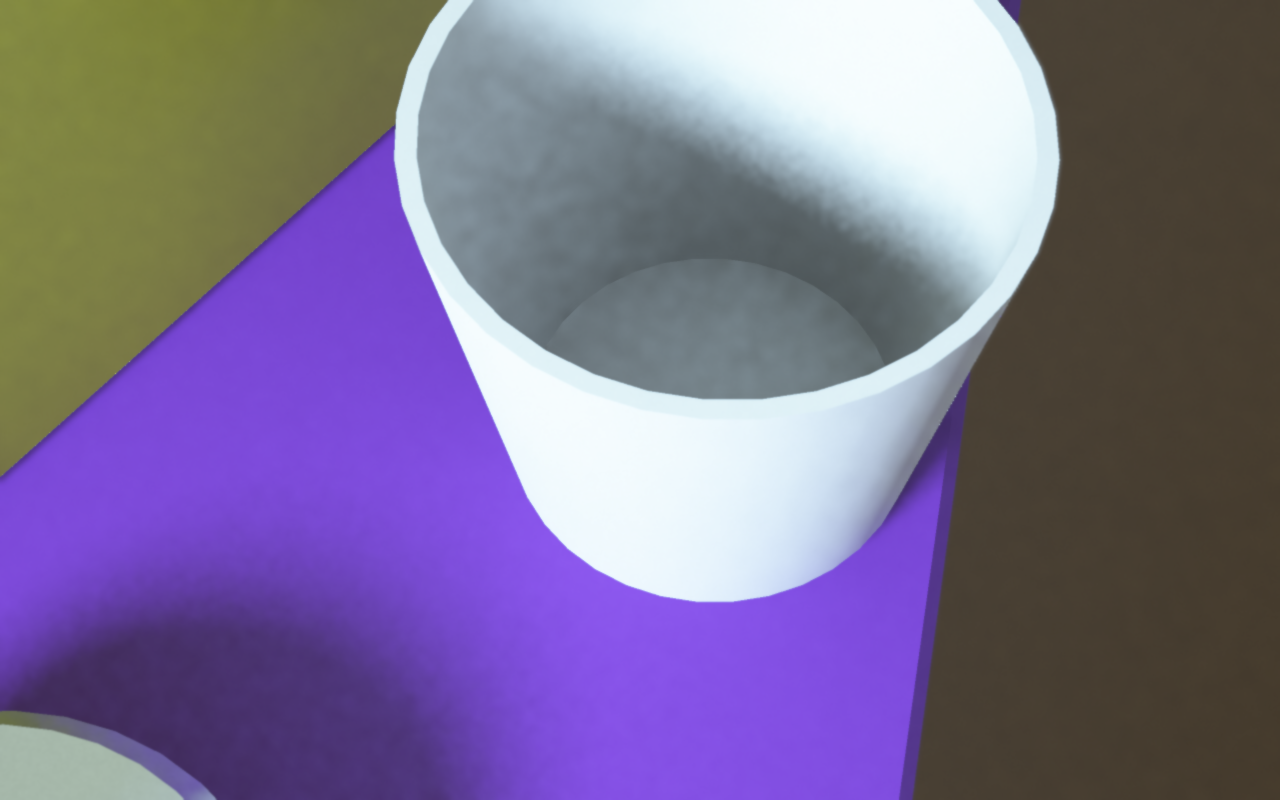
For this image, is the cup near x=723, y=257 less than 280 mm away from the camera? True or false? False.
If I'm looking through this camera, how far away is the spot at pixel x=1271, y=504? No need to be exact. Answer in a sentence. From the look of it, the spot at pixel x=1271, y=504 is 1535 mm from the camera.
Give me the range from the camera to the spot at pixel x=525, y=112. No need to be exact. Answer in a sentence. The z-distance from the camera to the spot at pixel x=525, y=112 is 454 mm.
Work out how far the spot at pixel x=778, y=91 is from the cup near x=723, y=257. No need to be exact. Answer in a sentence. Taking depth into account, the spot at pixel x=778, y=91 and the cup near x=723, y=257 are 38 mm apart.
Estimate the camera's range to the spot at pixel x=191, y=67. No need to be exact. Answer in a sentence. The spot at pixel x=191, y=67 sits 451 mm from the camera.
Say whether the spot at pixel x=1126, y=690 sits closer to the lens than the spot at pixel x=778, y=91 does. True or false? False.
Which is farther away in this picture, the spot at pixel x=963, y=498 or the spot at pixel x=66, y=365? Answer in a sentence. Between the spot at pixel x=963, y=498 and the spot at pixel x=66, y=365, the more distant from the lens is the spot at pixel x=963, y=498.
